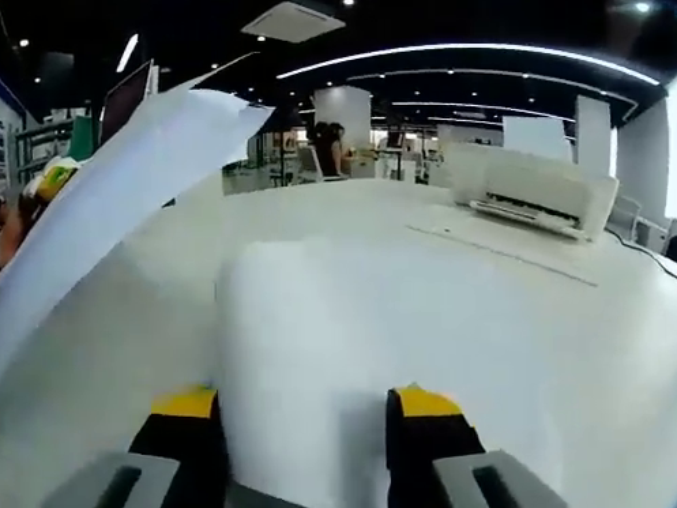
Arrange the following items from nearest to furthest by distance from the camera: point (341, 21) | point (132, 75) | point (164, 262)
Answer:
point (164, 262) → point (132, 75) → point (341, 21)

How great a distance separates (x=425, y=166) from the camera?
5173mm

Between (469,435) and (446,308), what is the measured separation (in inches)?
5.32

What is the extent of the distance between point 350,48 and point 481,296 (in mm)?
4827

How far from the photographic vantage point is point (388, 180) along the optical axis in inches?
40.76

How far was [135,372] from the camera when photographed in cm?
11.5

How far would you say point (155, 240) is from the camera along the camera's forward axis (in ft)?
1.076

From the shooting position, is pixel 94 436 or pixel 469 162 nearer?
pixel 94 436

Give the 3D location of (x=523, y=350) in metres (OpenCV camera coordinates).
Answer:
(0.121, 0.060, 0.148)

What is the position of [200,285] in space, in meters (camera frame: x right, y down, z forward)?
(-0.113, 0.026, 0.217)

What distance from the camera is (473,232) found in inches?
15.86

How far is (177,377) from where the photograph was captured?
11.9 centimetres

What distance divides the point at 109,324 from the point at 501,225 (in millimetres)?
572

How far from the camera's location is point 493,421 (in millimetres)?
102

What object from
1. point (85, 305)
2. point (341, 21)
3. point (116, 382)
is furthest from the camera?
point (341, 21)

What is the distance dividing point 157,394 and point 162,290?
11.9 cm

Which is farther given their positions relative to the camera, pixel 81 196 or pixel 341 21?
pixel 341 21

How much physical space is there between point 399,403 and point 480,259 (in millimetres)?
252

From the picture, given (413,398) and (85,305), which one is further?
(85,305)

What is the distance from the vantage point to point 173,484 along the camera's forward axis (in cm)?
4.4

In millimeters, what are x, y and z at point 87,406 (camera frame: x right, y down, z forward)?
(-120, 75, 84)

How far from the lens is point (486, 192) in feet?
1.985

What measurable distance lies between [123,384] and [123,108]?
0.815 metres
